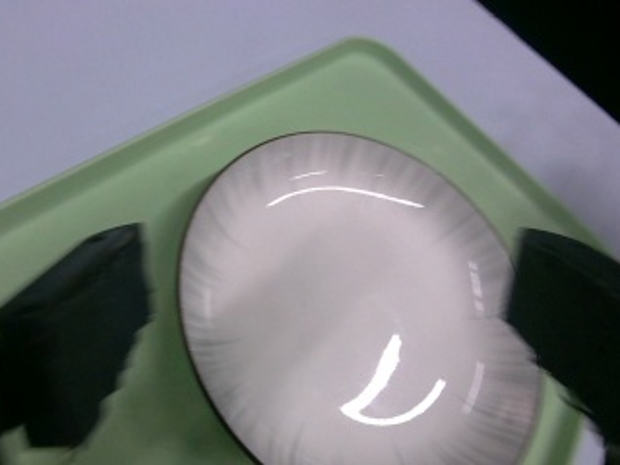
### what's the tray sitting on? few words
a pale, whitish-lavender surface

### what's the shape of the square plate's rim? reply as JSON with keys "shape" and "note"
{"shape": "round", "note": "the plate isn't square, its rim is round"}

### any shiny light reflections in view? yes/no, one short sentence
Yes, there are bright reflections on the glossy surface.

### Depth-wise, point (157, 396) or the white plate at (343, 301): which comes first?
point (157, 396)

